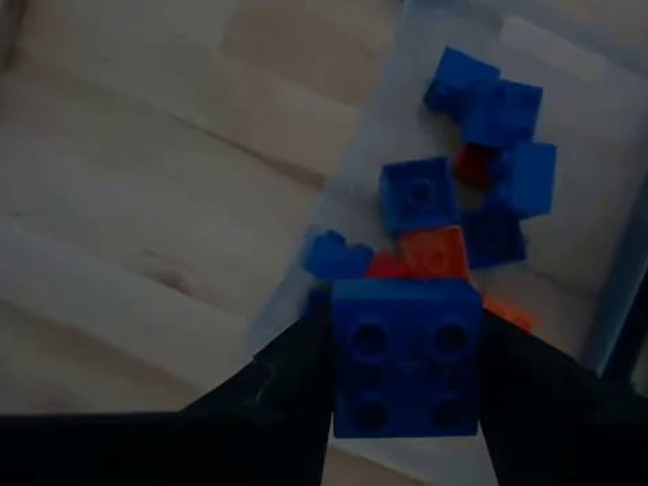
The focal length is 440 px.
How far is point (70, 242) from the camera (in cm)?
24.9
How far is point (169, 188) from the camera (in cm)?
25.3
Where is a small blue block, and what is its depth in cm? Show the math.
Location: (496, 245)
Endpoints: (465, 241), (521, 229)
Apparent size = sqrt((521 - 465)^2 + (241 - 229)^2) = 57 px
Real size: about 3.0 cm
Distance from the camera = focal length * real size / apparent size = 440 * 3.0 / 57 = 23.2 cm
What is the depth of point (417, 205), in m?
0.211
